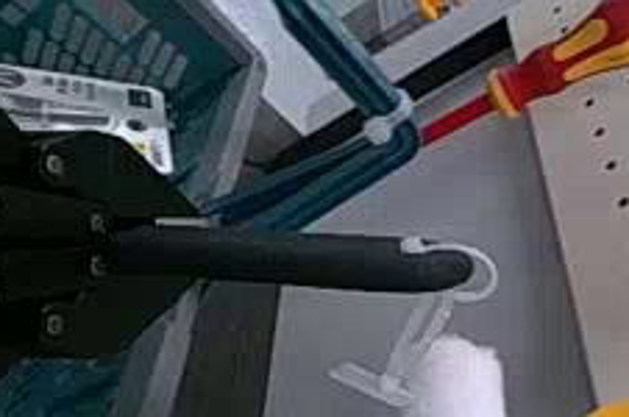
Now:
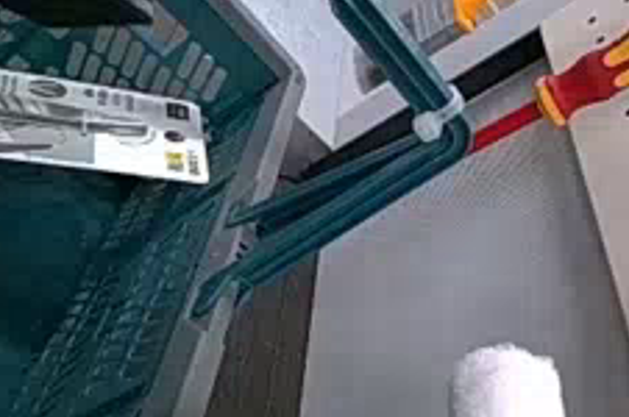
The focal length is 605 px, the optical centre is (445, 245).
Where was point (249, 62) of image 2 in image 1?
[209, 49]
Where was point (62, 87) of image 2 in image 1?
[21, 76]
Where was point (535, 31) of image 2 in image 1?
[501, 21]
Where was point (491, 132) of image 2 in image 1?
[443, 125]
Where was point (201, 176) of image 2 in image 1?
[165, 166]
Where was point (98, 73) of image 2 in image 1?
[57, 60]
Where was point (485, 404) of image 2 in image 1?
[426, 393]
